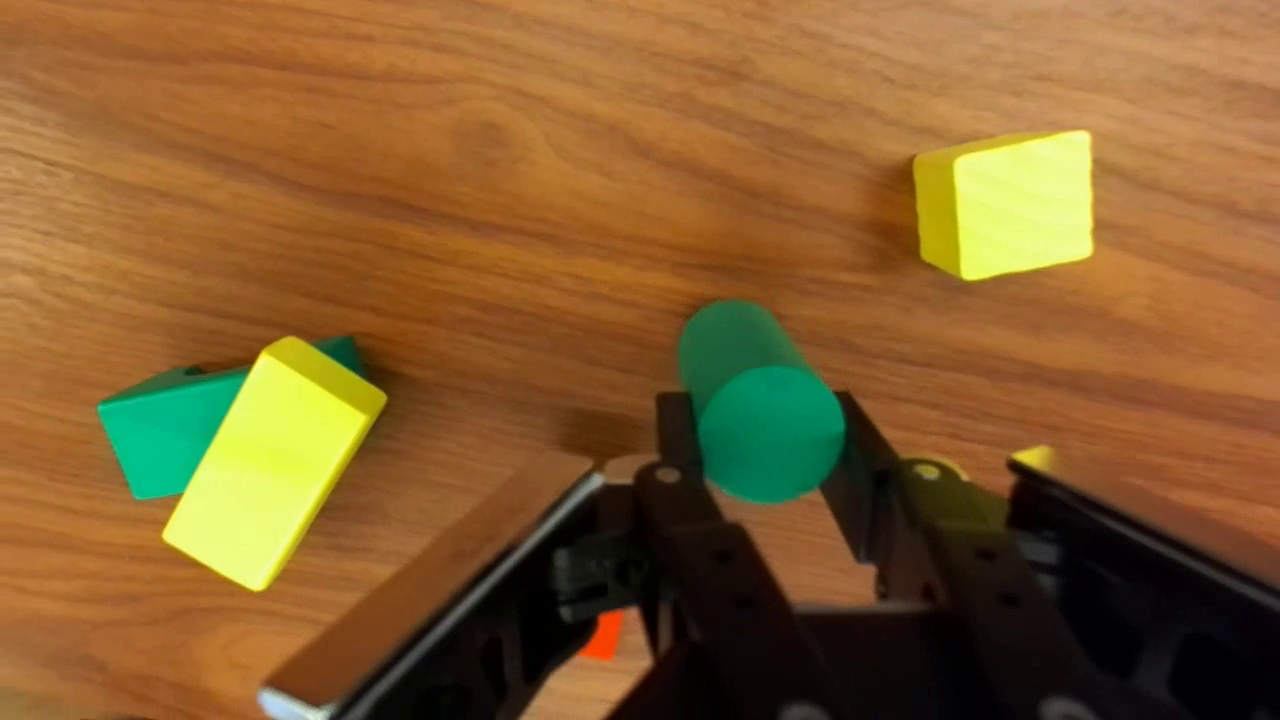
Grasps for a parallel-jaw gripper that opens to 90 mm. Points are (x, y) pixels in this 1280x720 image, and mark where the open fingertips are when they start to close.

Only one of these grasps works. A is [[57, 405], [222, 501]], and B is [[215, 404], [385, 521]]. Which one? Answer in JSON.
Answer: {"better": "B", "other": "finger_hits_object"}

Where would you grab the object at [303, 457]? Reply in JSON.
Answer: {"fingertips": [[239, 382], [399, 481]]}

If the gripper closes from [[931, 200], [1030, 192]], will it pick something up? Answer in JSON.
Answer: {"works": false, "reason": "too_narrow"}

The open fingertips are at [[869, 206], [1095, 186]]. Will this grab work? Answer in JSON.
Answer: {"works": true}

